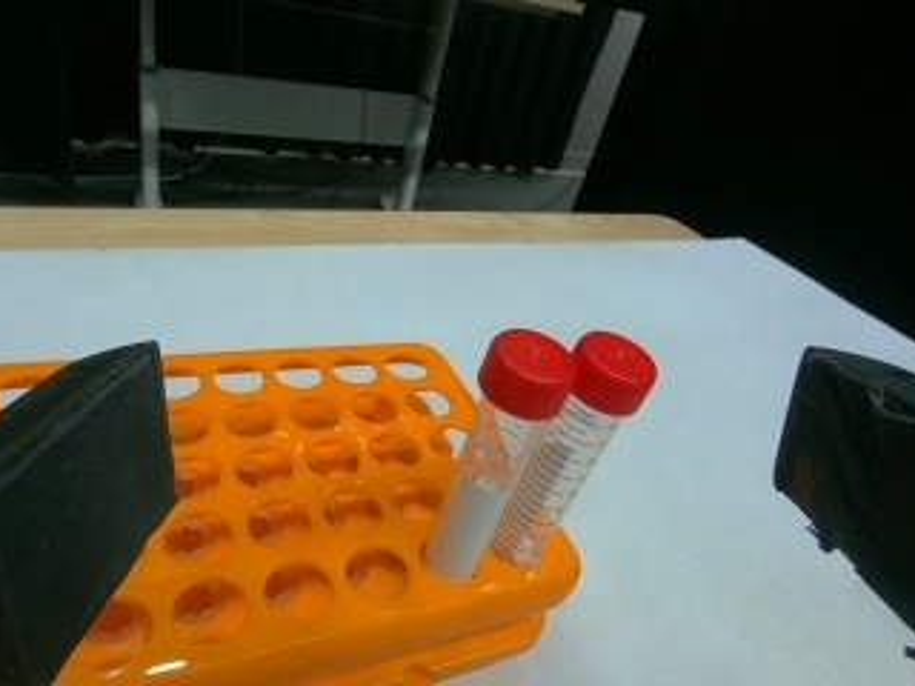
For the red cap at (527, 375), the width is two centimetres.
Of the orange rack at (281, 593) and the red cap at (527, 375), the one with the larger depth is the orange rack.
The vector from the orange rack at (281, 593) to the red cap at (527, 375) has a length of nine centimetres.
